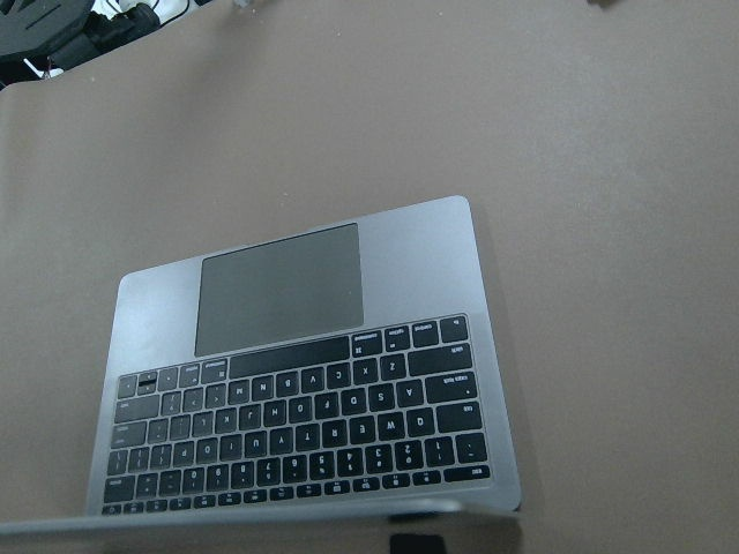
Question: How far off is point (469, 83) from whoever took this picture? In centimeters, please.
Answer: Estimated at 44 cm.

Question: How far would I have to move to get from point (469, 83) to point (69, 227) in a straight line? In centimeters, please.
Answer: About 40 cm, straight-line.

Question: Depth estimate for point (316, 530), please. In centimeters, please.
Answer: Looks like 33 cm.

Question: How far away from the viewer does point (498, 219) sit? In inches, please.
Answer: Its depth is about 15 in.

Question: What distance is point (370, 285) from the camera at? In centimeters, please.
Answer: Roughly 38 cm from the viewpoint.

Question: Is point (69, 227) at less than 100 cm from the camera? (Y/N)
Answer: Y

